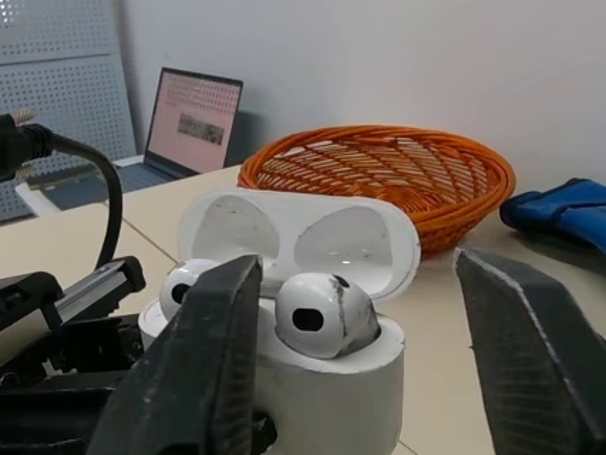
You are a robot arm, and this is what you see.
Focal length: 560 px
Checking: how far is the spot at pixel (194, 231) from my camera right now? Its depth is about 14.0 cm.
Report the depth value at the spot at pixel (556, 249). It's about 57.1 cm away.
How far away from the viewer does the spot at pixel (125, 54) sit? Looks like 148.4 cm.
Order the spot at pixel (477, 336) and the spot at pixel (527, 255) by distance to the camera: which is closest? The spot at pixel (477, 336), I think.
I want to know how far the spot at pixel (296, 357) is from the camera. It's 11.0 cm away.
